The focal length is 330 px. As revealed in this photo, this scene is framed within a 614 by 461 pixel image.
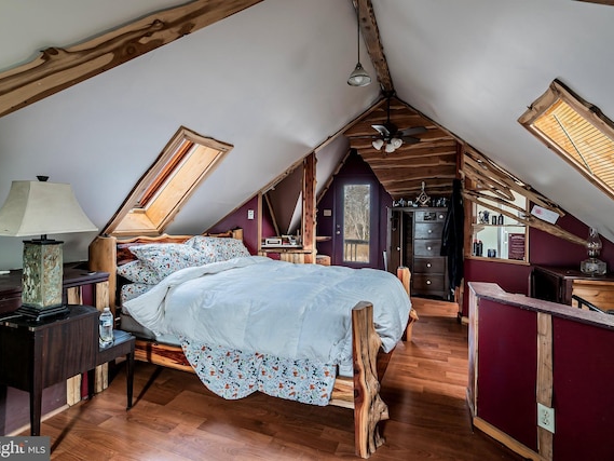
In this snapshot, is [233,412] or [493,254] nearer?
[233,412]

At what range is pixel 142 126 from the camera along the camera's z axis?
7.87 feet

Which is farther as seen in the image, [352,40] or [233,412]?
[352,40]

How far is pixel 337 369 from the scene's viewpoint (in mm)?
2035

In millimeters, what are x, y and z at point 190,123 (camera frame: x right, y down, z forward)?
(-921, -847, 2683)

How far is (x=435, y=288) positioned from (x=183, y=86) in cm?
455

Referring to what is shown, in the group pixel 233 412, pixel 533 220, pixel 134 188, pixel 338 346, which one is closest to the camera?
pixel 338 346

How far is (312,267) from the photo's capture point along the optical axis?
355 cm

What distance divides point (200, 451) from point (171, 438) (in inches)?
9.2

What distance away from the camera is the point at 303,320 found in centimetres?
204

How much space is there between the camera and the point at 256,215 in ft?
15.5

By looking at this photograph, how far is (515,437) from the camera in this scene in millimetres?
1759

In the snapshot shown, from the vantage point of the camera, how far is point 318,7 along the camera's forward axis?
2311mm

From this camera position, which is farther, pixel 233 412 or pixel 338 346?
pixel 233 412

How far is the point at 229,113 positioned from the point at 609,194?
2.91m

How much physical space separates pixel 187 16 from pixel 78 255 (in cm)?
225

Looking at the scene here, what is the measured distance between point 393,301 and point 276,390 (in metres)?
1.06

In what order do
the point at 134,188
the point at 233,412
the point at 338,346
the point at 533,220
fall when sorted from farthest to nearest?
the point at 533,220 > the point at 134,188 > the point at 233,412 > the point at 338,346

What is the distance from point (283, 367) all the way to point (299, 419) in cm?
37

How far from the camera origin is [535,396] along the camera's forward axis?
1.63 meters

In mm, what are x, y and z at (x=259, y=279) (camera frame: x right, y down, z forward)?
(-400, 413, 2847)

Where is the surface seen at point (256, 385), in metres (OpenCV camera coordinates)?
(-0.33, 1.03, 2.23)

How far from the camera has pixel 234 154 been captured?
11.4 ft
